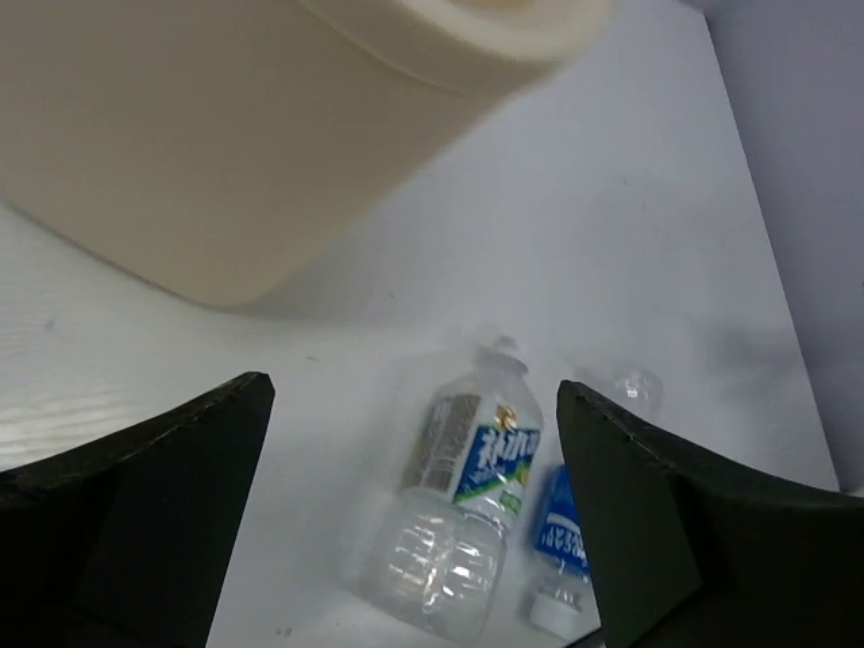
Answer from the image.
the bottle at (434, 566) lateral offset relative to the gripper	Right: 0.007 metres
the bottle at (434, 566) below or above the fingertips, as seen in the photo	Below
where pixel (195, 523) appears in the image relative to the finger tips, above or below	Below
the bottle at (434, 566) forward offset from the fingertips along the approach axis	0.013 metres
